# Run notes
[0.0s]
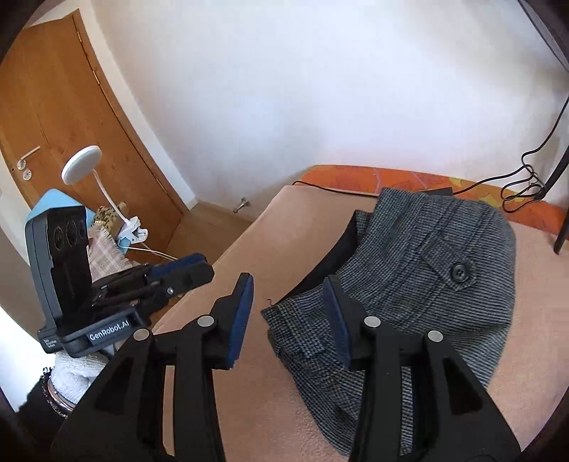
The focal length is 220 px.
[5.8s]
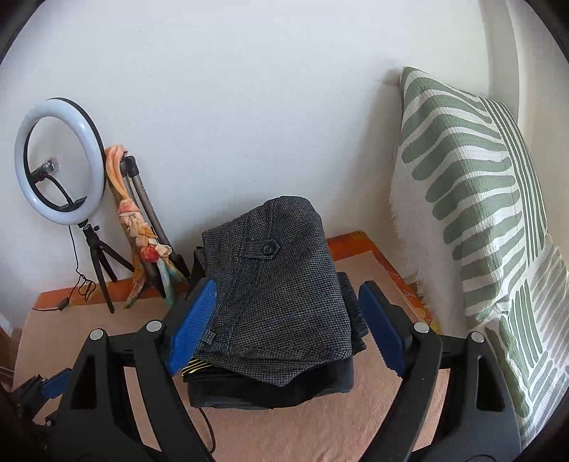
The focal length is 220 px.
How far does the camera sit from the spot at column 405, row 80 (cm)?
Approximately 31.3 cm.
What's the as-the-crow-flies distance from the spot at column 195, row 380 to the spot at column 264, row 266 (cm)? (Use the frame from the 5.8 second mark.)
~20.2 cm
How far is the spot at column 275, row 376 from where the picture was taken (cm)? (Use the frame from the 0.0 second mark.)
Looks like 21.3 cm.
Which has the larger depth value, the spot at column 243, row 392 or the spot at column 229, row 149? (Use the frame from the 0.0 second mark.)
The spot at column 229, row 149, I'd say.
